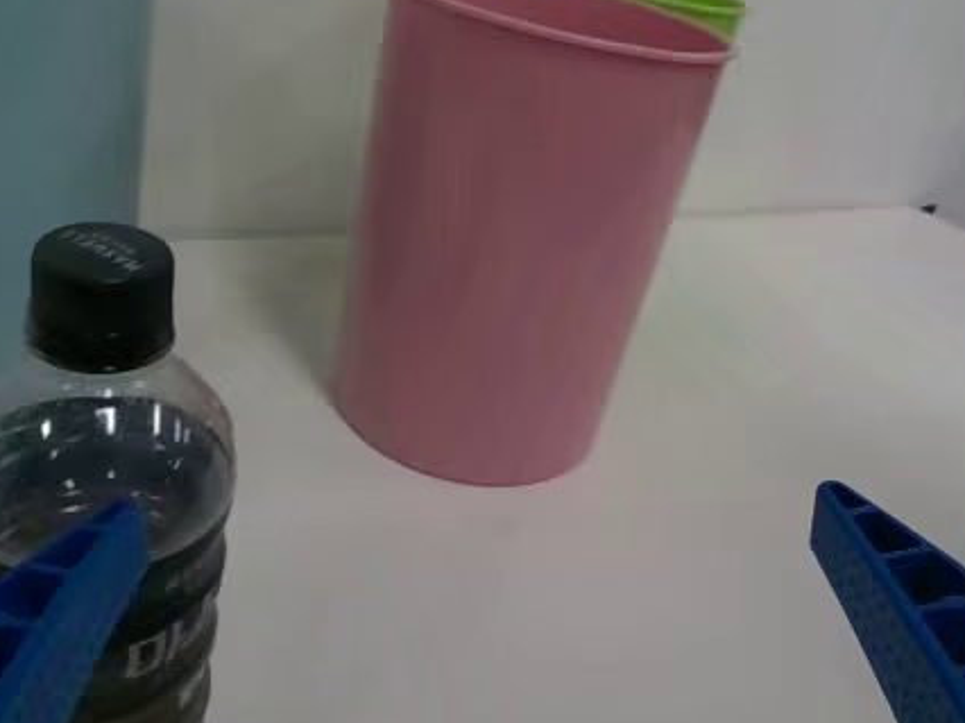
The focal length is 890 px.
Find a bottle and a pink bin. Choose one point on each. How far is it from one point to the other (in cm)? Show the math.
Bottle: pixel (171, 597), depth ~ 21.4 cm
Pink bin: pixel (513, 230), depth ~ 37.5 cm
Offset across the image ~ 12.9 cm
Depth offset = 37.5 - 21.4 = 16.1 cm
Distance = sqrt(offset across the image**2 + depth offset**2) = sqrt(12.9**2 + 16.1**2) = 20.6 cm
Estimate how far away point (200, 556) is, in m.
0.22
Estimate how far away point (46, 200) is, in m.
0.36
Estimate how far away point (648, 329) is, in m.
0.63
